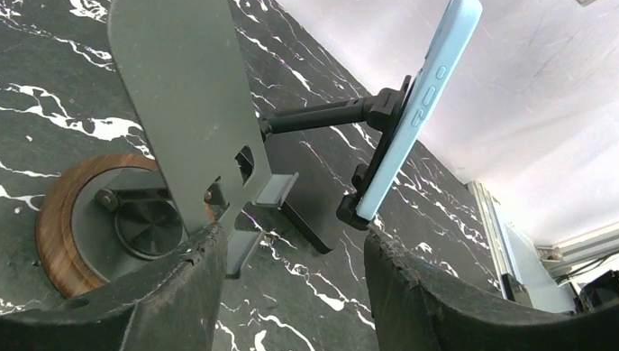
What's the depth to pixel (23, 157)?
Pixel (23, 157) sits about 7.1in away.
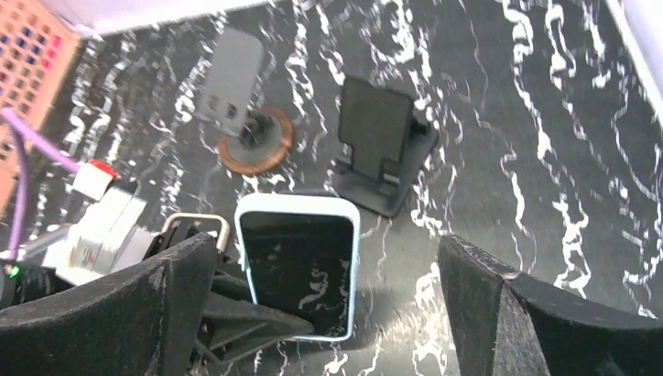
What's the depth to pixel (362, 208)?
Pixel (362, 208) sits about 16.3in away.
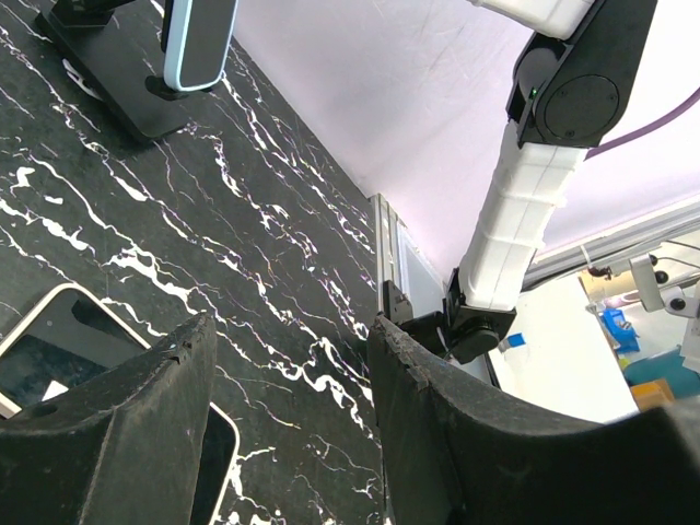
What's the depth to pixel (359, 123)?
Pixel (359, 123) sits about 27.7in away.
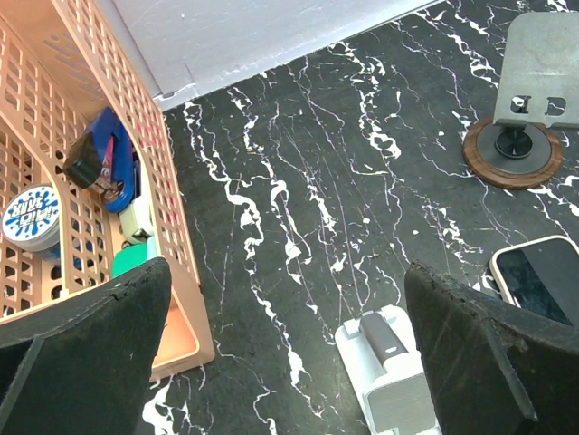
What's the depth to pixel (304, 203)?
Pixel (304, 203) sits about 16.3in away.
